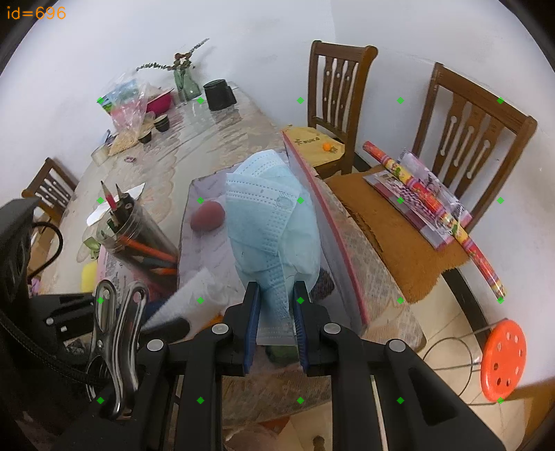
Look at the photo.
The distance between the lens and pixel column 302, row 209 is 11.9 centimetres.
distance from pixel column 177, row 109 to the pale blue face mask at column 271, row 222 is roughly 102.7 centimetres
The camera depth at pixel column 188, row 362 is 5.7 centimetres.
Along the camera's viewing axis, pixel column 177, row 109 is 83.4 centimetres out.
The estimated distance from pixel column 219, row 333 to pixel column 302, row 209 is 7.8 centimetres.
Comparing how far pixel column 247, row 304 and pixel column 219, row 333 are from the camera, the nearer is pixel column 219, row 333.
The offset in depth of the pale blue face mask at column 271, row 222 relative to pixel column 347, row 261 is -3.4 centimetres.
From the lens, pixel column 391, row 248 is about 53.9 centimetres away.
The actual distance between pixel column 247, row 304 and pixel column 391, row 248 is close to 55.4 centimetres.
